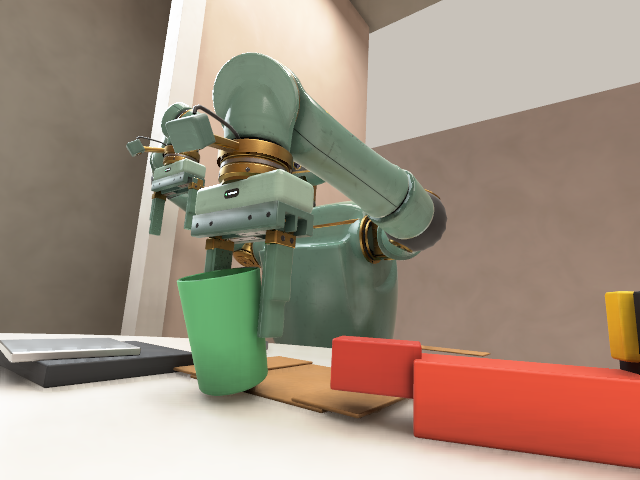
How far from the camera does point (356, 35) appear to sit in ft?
7.118

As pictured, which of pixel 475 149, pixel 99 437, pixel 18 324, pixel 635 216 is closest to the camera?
pixel 99 437

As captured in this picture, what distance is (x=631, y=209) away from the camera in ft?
8.884

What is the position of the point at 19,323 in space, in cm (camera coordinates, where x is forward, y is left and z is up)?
(119.8, 100.9, -28.0)

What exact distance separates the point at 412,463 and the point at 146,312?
98.5cm

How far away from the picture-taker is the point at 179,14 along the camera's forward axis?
1.170m

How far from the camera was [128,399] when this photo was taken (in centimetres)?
26.4

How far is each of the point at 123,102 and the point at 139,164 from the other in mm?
265

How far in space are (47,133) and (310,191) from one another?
1.437m

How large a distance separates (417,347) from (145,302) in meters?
0.954

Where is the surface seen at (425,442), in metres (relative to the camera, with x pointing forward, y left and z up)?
(0.210, -0.062, -0.119)

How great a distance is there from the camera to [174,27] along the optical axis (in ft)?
3.852

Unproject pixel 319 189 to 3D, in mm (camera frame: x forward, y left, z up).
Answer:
(1750, 2, 248)

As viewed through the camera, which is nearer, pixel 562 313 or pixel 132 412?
pixel 132 412

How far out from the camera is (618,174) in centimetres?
279.3

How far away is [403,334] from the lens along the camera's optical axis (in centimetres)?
358.2

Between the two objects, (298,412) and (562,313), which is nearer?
(298,412)

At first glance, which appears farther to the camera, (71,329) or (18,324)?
(71,329)

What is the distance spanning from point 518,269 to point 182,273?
291.2 cm

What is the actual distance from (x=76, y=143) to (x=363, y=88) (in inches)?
61.56

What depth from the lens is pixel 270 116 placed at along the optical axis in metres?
0.314

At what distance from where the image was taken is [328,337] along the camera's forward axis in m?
0.884

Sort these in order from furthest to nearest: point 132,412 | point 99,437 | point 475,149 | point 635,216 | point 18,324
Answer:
point 475,149 → point 635,216 → point 18,324 → point 132,412 → point 99,437
